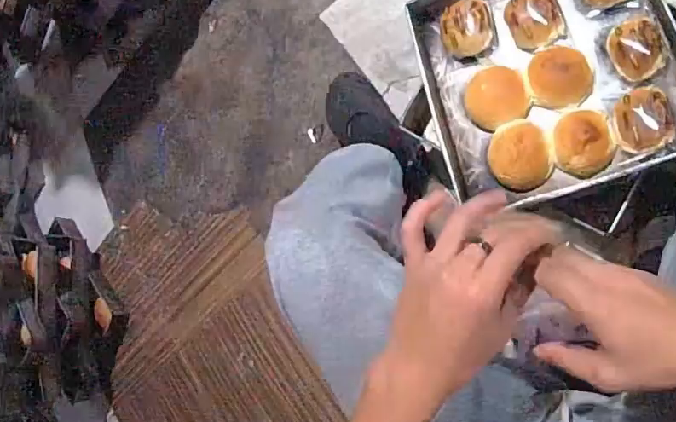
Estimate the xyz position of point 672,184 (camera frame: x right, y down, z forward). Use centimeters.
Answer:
(58.7, -4.1, 79.4)

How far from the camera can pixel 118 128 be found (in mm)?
1504

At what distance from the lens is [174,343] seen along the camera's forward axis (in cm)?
134.4

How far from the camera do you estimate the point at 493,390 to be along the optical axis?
19.30 inches

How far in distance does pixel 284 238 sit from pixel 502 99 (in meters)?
0.458

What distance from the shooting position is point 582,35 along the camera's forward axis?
2.522 ft

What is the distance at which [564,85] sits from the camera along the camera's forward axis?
2.480 ft

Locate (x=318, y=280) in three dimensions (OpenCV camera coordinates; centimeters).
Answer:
(-2.0, 7.0, 52.7)

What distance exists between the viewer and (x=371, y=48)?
110.2cm

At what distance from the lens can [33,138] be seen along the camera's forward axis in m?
1.586

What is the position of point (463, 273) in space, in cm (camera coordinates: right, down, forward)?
(8.6, 4.3, 35.4)

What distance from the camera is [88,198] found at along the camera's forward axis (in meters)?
1.535

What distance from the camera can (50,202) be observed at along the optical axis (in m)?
1.565
